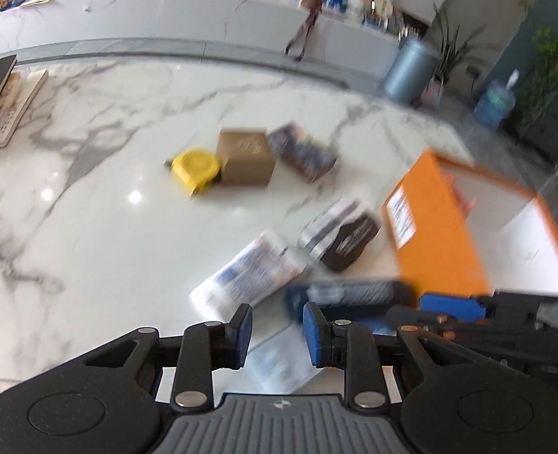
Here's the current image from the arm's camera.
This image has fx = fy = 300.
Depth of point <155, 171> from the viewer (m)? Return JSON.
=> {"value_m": 0.341}
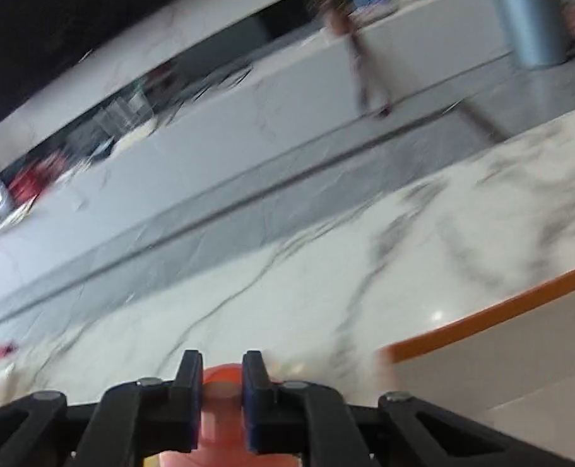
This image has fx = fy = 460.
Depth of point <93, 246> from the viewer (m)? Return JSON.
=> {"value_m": 1.948}
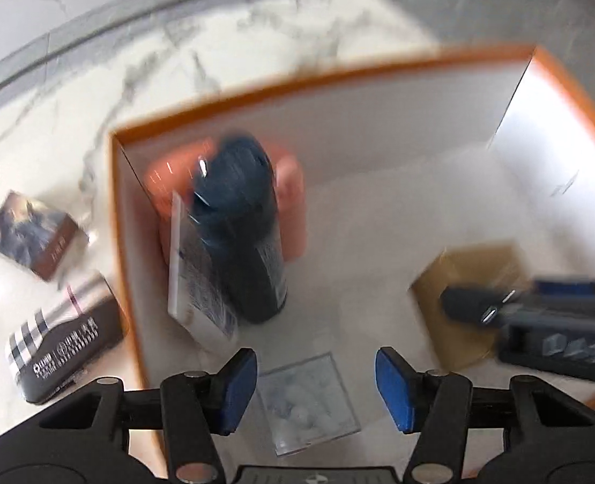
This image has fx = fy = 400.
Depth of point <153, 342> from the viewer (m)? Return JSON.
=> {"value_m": 0.163}
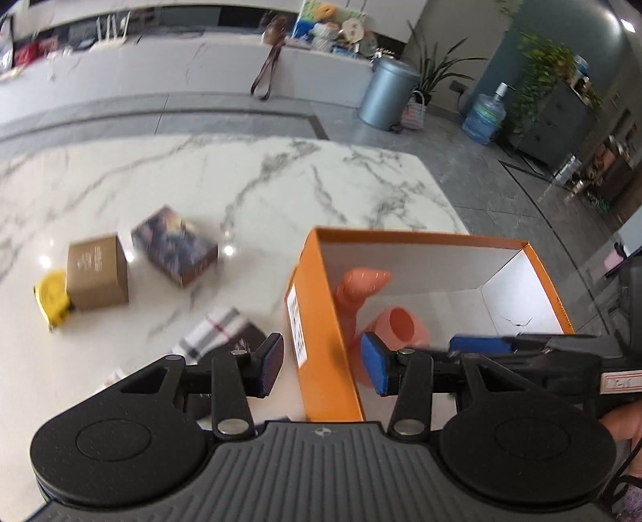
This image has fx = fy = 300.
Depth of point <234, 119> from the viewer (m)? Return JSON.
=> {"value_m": 1.220}
